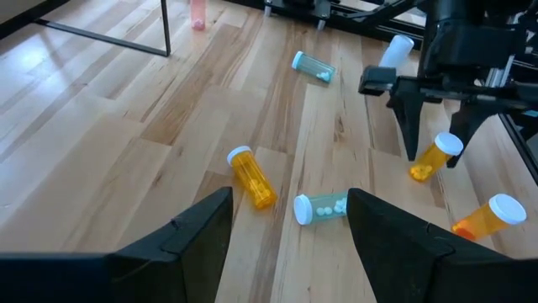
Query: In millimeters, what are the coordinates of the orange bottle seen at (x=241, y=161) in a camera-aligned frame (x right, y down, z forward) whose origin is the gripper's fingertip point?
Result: [-39, -12, 165]
